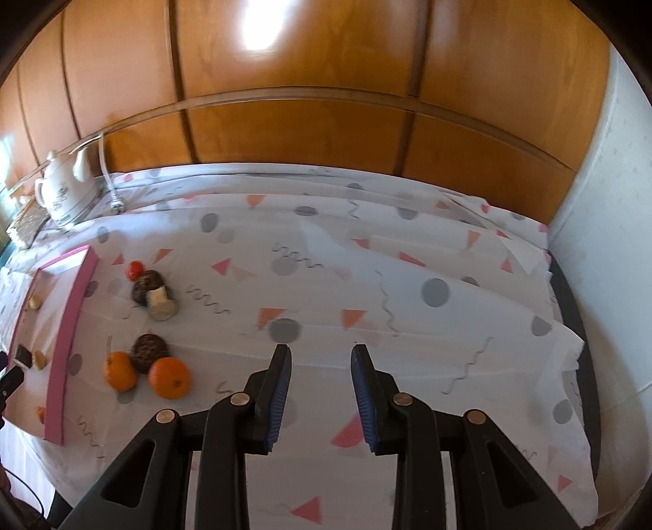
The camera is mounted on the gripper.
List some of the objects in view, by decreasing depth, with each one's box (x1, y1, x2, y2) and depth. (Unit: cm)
1. red cherry tomato: [126, 261, 145, 282], 25.6 cm
2. orange fruit: [148, 357, 192, 400], 17.6 cm
3. orange fruit: [104, 351, 138, 392], 17.0 cm

